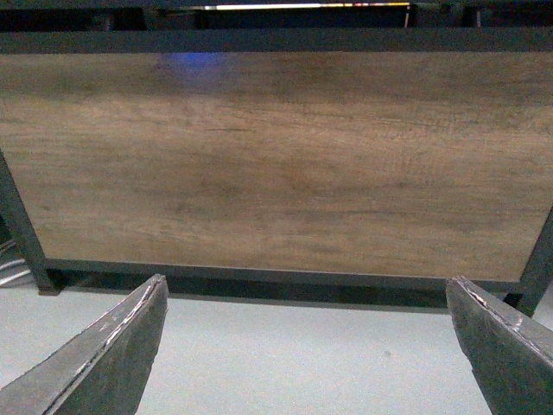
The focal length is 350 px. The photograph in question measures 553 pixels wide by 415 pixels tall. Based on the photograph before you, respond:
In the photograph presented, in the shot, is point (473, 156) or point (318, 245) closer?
point (473, 156)

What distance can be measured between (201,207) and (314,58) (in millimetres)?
318

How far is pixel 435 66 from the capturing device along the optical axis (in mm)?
472

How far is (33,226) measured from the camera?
2.264 feet

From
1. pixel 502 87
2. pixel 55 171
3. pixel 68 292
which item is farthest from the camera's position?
pixel 68 292

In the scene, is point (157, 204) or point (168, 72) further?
point (157, 204)

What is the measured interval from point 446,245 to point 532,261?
0.536 feet

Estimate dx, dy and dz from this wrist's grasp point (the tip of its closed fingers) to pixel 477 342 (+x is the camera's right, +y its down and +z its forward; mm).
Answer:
(43, 11, -14)

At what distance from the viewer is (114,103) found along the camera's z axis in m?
0.537

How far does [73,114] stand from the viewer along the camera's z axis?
0.551 metres

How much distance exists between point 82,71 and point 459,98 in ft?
1.831

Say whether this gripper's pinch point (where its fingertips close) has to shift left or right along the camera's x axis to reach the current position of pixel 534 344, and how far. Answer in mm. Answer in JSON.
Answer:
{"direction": "right", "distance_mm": 45}

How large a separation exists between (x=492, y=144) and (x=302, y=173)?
0.962 feet

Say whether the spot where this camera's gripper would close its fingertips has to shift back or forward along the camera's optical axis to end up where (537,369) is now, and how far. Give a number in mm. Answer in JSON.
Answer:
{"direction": "back", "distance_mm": 31}

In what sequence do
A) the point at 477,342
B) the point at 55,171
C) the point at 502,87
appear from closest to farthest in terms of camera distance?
1. the point at 477,342
2. the point at 502,87
3. the point at 55,171

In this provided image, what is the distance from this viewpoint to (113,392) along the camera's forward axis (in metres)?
0.074

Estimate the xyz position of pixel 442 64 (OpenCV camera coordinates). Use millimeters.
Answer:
(229, -203, 470)

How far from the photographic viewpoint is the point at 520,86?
1.564 feet

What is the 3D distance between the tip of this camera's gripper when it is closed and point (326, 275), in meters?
0.608

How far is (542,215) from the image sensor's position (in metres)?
0.578

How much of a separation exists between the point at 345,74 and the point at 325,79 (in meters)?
0.028

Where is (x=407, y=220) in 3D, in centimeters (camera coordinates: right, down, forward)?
(23.1, 1.6, 60.7)

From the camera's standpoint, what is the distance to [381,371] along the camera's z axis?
62.8cm

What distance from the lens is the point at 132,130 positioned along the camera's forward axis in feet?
1.835

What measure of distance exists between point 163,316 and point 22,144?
65.5 cm

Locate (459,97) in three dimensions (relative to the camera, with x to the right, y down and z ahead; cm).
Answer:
(26.2, -16.4, 49.0)
